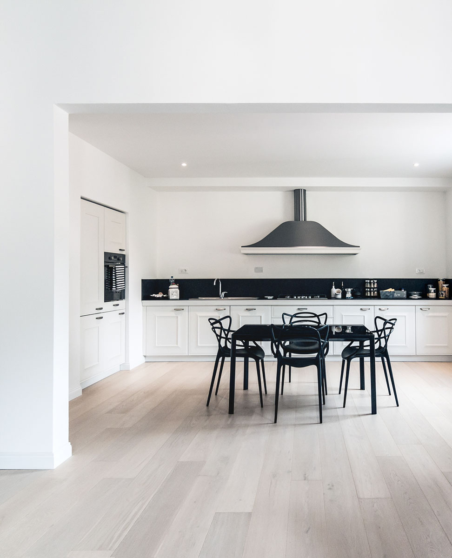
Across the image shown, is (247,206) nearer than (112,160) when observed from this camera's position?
No

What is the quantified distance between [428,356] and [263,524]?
525 cm

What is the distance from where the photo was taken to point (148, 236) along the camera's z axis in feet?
23.3

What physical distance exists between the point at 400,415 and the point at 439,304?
312cm

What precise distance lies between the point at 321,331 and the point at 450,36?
8.23 ft

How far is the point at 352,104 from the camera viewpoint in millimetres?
2939

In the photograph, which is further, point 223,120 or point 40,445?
point 223,120

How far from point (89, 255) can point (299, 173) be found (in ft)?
10.5

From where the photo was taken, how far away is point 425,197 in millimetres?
7387

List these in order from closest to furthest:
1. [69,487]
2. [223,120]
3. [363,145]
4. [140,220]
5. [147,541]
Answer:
[147,541], [69,487], [223,120], [363,145], [140,220]

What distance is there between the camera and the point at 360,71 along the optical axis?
114 inches

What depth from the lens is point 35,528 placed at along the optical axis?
7.47 ft

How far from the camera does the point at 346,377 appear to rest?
4488mm

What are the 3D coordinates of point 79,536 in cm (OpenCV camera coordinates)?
(-68, 121, 219)

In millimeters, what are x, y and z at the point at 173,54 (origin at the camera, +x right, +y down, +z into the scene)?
(-330, -1414, 2943)

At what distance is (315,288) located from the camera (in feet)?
24.1

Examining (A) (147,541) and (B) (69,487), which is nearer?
(A) (147,541)

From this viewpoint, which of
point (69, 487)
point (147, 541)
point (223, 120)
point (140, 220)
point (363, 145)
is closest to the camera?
point (147, 541)

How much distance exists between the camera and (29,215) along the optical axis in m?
3.05

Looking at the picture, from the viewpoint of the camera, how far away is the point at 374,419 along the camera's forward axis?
4.02 metres

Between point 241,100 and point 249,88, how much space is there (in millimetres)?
91

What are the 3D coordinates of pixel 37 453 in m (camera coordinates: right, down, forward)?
(-1.22, 1.13, 3.03)

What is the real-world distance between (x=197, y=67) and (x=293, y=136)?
2131 millimetres
